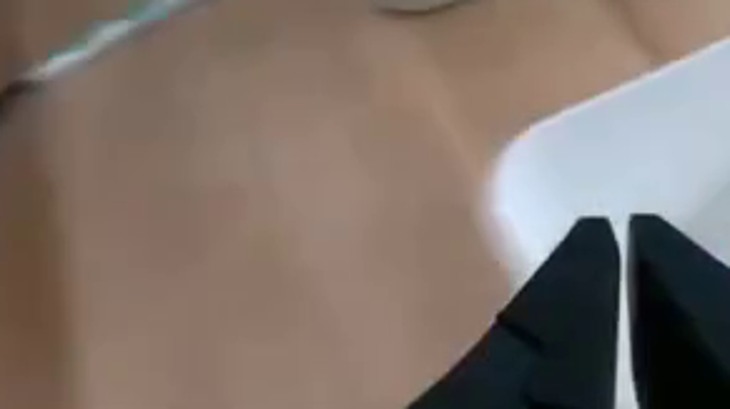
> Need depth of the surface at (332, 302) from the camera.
around 279 millimeters
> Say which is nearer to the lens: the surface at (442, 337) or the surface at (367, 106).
the surface at (442, 337)
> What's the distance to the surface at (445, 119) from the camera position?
around 315 millimeters
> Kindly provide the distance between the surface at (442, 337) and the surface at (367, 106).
around 108 millimeters
